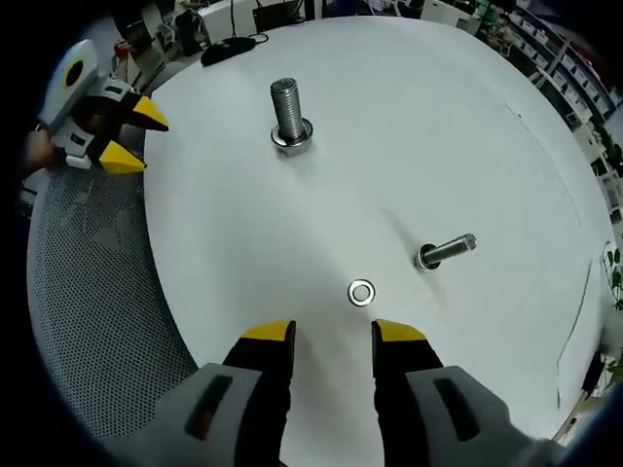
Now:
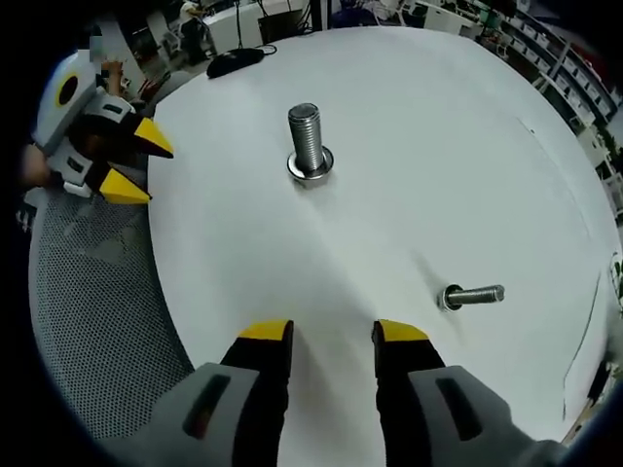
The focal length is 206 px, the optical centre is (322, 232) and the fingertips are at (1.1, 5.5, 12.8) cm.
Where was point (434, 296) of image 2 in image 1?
[411, 256]
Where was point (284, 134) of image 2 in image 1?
[269, 111]
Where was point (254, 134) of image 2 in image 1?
[243, 112]
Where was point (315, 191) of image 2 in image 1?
[297, 158]
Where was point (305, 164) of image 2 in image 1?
[286, 133]
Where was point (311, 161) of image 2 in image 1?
[292, 130]
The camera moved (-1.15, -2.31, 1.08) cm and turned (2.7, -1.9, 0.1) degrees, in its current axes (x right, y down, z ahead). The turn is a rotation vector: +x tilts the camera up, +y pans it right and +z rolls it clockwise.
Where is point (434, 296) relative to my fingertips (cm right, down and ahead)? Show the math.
Match in image 1: (411, 256)
Lens distortion: too large to triangulate
Depth by eye ≈ 13.3 cm
Right of the camera ≈ 8.4 cm
Down from the camera ≈ 4.8 cm
Offset = (right, down, depth) - fingertips = (8.4, 4.8, 13.3) - (1.1, 5.5, 12.8) = (7.3, -0.7, 0.5) cm
Would closing now pinch that exact spot? no
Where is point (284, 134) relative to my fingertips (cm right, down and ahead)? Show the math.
Match in image 1: (269, 111)
Lens distortion: too large to triangulate
Depth by eye ≈ 19.0 cm
Right of the camera ≈ -3.9 cm
Down from the camera ≈ -9.9 cm
Offset = (right, down, depth) - fingertips = (-3.9, -9.9, 19.0) - (1.1, 5.5, 12.8) = (-5.0, -15.4, 6.2) cm
Would closing now pinch that exact spot? no
